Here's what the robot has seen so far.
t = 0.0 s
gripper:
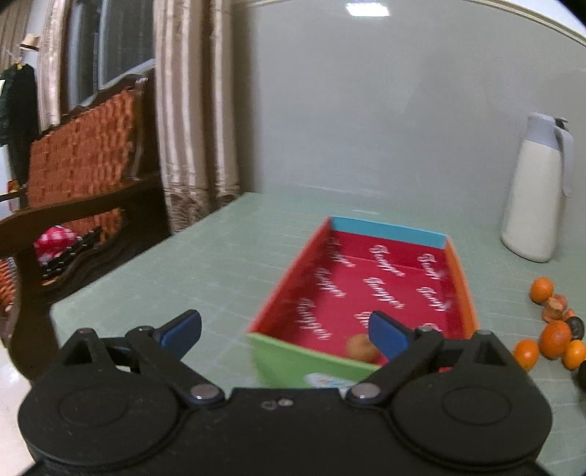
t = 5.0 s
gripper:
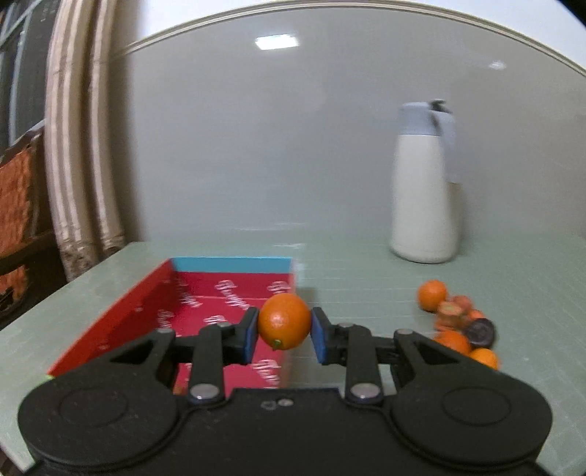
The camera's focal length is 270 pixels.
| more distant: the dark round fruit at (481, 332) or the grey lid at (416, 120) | The grey lid |
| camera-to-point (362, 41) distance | 17.3 inches |
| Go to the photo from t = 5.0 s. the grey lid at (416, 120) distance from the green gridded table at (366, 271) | 10.0 inches |
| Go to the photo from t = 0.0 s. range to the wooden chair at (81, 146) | 30.8 inches |
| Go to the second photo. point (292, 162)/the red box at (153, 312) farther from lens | Point (292, 162) |
